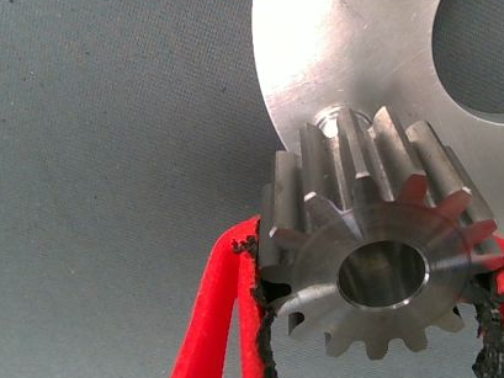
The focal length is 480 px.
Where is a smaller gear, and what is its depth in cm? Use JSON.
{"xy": [376, 224], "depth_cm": 7.6}
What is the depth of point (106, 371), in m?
0.173
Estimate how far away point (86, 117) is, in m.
0.130
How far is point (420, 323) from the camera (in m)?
0.085
